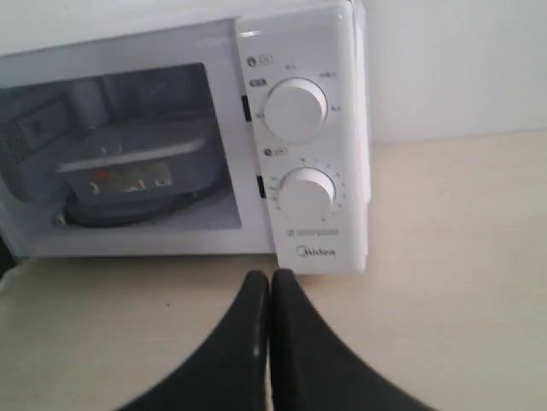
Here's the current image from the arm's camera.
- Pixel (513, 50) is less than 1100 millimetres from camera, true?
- Yep
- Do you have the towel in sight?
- Nope
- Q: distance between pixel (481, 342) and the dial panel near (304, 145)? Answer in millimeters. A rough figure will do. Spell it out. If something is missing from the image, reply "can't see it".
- Two hundred one millimetres
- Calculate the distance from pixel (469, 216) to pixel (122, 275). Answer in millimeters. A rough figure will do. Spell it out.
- Three hundred ninety-two millimetres
